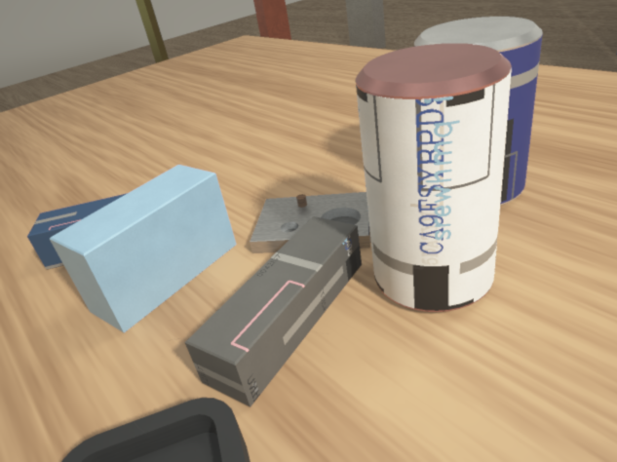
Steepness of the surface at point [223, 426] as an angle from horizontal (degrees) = 0
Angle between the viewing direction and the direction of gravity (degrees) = 57
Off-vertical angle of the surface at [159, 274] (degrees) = 0
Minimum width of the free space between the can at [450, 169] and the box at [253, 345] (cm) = 1.0
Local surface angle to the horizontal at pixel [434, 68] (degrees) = 0
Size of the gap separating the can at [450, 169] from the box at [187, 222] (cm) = 10.3
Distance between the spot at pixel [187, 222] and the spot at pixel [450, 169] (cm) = 16.4
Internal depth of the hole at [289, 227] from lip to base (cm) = 0.6
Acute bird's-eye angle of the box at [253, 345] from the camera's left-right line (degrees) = 57
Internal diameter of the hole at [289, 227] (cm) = 1.3
